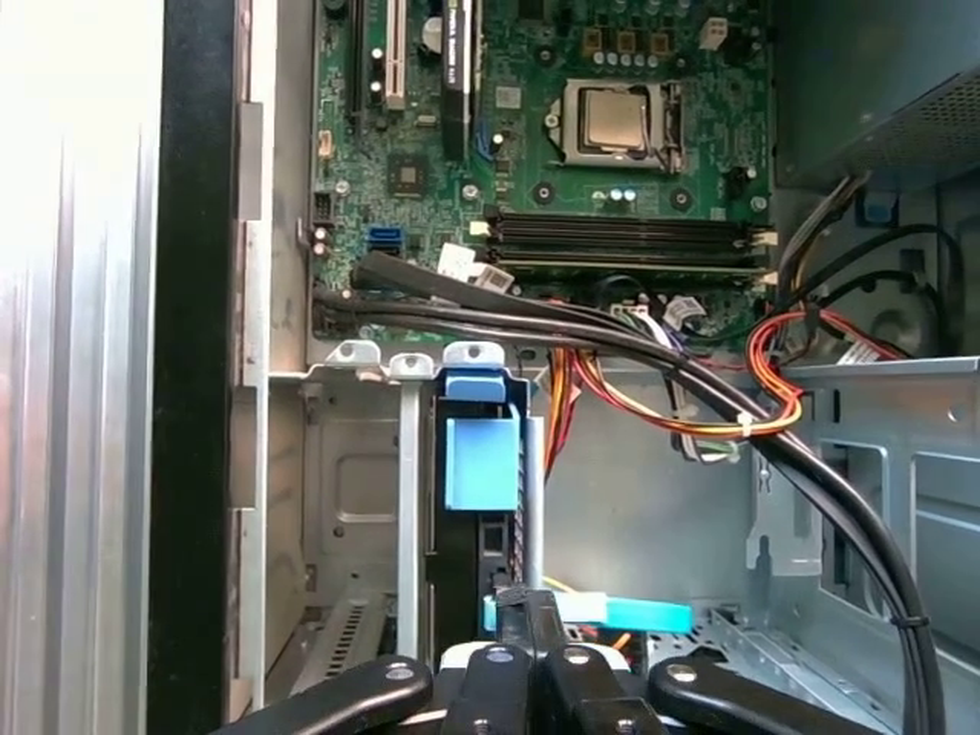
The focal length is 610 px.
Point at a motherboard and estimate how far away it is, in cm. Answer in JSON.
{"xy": [579, 141], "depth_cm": 31.7}
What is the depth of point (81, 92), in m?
0.322
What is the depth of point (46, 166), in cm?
31.9
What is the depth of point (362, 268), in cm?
25.7
